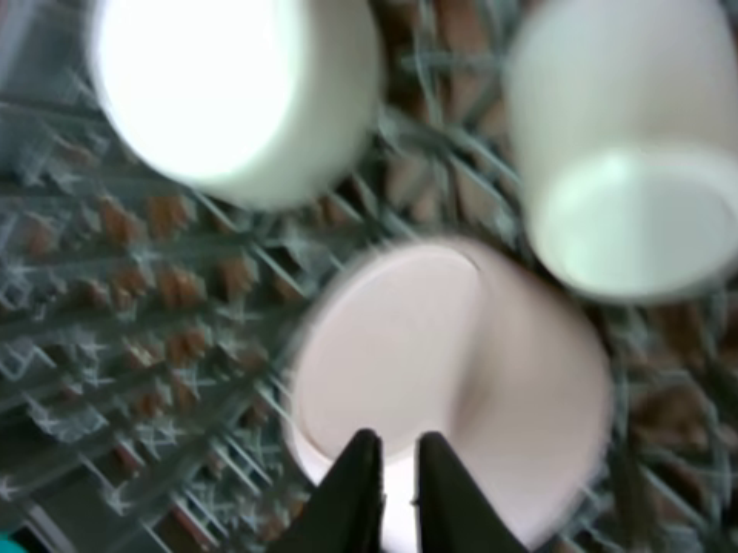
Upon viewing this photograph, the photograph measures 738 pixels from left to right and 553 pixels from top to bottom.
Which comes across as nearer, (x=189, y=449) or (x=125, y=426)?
(x=189, y=449)

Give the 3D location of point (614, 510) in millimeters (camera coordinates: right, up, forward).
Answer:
(116, -111, 228)

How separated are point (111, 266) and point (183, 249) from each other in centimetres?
7.9

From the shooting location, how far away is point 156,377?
0.312 metres

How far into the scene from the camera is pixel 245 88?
0.608 ft

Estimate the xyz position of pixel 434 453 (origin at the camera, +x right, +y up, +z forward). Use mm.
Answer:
(11, -29, 81)

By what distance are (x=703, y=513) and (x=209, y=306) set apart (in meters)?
0.271

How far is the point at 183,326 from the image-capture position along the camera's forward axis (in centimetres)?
27.6

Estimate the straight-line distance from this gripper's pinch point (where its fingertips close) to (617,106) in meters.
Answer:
0.100

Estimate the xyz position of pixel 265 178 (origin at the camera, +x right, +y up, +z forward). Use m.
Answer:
(-0.041, 0.039, 0.203)

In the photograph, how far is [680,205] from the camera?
119mm

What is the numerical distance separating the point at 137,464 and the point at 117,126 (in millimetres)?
239

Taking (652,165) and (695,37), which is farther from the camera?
(695,37)

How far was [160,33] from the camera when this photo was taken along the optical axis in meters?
0.191

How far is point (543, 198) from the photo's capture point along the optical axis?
129mm

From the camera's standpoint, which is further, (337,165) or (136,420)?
(136,420)

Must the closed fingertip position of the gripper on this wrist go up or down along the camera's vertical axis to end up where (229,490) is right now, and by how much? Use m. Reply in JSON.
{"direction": "down", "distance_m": 0.098}

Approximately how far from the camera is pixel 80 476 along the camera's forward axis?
0.342m

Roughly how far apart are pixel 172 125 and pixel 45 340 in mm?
232

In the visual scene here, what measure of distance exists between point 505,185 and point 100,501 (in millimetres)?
325

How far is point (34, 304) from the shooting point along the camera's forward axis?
34.8 cm

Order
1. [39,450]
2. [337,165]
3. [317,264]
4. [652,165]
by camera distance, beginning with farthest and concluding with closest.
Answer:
[39,450] > [317,264] > [337,165] > [652,165]

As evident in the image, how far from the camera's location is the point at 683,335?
0.214m

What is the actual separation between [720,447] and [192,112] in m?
0.264

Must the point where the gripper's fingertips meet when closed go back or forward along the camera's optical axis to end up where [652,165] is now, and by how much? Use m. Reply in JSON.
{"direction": "forward", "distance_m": 0.020}

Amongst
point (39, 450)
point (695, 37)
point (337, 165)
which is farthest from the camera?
point (39, 450)

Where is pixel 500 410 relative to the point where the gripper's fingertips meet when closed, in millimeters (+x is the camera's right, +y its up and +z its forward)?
(36, -8, 60)
